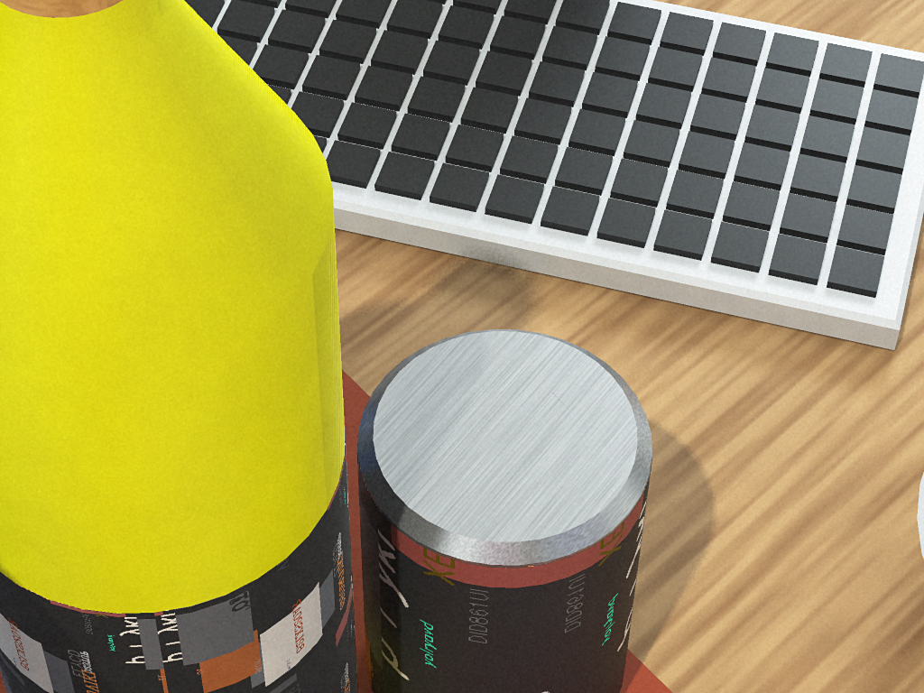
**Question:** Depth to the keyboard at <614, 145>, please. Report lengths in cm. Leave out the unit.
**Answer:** 74.4

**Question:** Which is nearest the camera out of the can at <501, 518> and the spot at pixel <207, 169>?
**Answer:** spot at pixel <207, 169>

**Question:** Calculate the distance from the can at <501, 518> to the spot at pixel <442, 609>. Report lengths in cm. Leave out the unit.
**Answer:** 3.3

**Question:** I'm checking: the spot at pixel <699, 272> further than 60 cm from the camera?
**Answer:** yes

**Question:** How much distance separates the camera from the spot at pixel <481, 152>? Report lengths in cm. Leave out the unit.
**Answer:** 74.2

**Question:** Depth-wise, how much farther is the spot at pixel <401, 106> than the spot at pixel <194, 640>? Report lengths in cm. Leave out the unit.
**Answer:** 28.7

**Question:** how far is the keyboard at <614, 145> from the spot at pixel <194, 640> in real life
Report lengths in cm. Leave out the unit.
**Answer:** 32.1

